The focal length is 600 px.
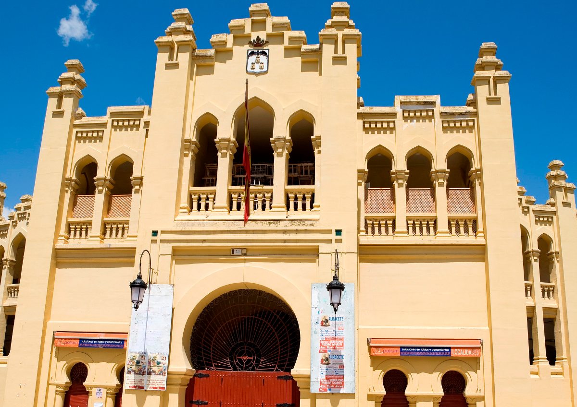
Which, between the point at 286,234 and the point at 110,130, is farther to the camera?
the point at 110,130

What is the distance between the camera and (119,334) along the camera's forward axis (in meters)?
15.6

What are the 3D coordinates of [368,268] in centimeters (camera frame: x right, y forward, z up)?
(204, 1548, -167)

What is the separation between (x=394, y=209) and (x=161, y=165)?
6.30 m

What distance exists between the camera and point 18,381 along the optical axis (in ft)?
51.1

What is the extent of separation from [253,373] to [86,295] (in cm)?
517

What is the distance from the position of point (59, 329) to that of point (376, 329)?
27.2ft

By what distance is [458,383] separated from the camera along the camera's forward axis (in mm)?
14766

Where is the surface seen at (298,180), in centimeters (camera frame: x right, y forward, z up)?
(31, 1789, 69)

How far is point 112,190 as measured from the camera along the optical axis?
1812cm

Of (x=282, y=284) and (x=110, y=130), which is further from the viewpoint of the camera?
(x=110, y=130)

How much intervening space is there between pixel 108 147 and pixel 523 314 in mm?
11985

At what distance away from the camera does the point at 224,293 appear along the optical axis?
1526 cm

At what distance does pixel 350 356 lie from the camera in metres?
13.7

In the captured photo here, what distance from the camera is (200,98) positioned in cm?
1678

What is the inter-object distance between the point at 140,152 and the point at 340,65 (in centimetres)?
609

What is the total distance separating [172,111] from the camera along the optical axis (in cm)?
1633

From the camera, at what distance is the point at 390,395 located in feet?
48.8

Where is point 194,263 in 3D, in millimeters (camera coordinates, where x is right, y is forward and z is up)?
(-2366, 15133, -1511)

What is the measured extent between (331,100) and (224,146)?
3117 mm
